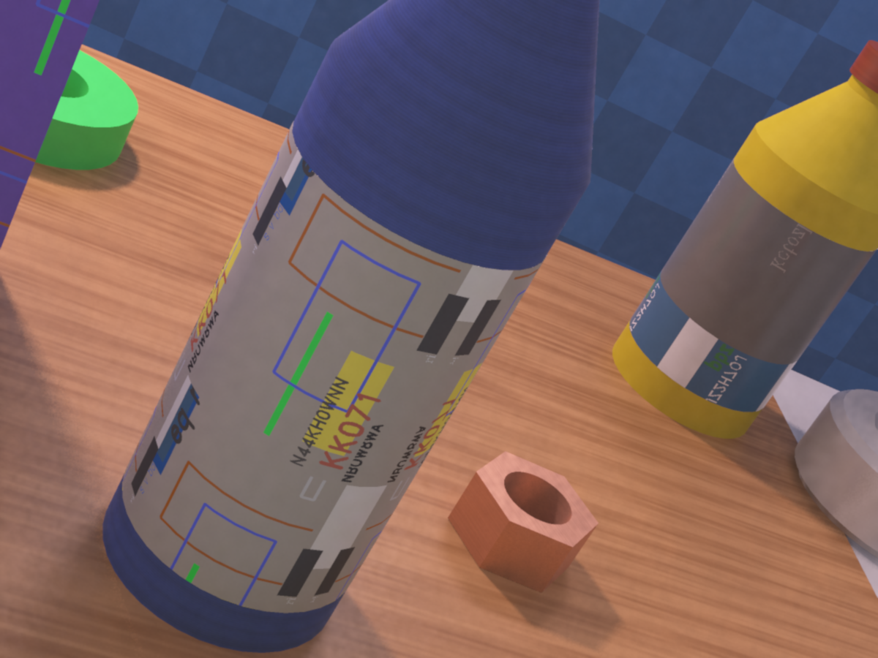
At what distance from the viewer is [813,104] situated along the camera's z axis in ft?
1.91

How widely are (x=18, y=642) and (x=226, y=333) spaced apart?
0.288 ft

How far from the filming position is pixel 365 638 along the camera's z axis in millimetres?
409

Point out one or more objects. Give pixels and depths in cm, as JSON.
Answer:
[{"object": "nut", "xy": [516, 532], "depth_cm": 45.5}]

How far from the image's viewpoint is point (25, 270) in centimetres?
48.0

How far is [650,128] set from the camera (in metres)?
0.98

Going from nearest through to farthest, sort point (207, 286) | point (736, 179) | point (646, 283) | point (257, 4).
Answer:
point (207, 286) → point (736, 179) → point (646, 283) → point (257, 4)

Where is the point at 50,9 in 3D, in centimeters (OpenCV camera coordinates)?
(-9.2, -7.6, 35.0)

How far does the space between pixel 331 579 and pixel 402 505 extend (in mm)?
93

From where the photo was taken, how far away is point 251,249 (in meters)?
0.35

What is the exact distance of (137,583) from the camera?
37.8 centimetres

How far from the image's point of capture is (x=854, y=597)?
1.847 feet

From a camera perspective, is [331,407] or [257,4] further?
[257,4]

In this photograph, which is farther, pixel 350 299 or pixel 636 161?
pixel 636 161

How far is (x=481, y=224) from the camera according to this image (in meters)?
0.32

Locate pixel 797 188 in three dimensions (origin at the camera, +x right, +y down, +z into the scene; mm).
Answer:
(139, -54, 571)

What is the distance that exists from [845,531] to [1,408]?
34.9cm

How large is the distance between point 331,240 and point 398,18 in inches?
2.00
